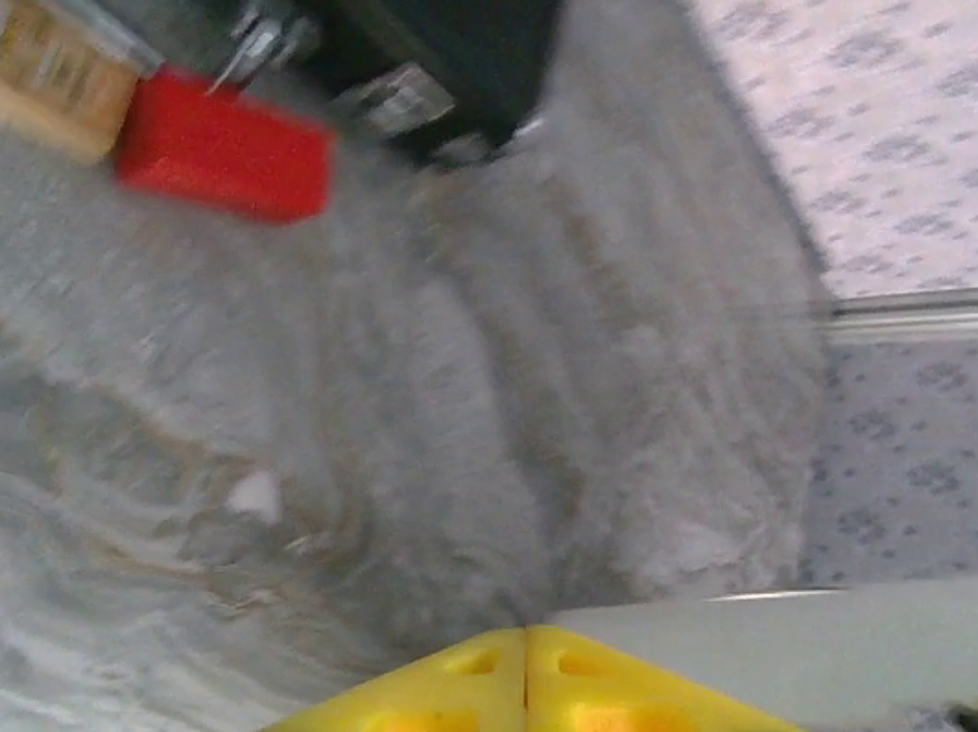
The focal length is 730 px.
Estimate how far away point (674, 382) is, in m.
0.51
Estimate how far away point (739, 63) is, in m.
0.57
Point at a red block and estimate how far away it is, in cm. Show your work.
Position in the image: (220, 150)
Edges: (126, 121), (328, 173)
Size in the image = √((328 - 126)² + (173 - 121)²) = 209 px
Actual size ≈ 6.3 cm
Depth = focal length · actual size / size in the image = 730 · 6.3 / 209 = 22.0 cm
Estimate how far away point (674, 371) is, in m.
0.51
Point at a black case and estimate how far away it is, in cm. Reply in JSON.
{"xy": [438, 39], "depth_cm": 24.8}
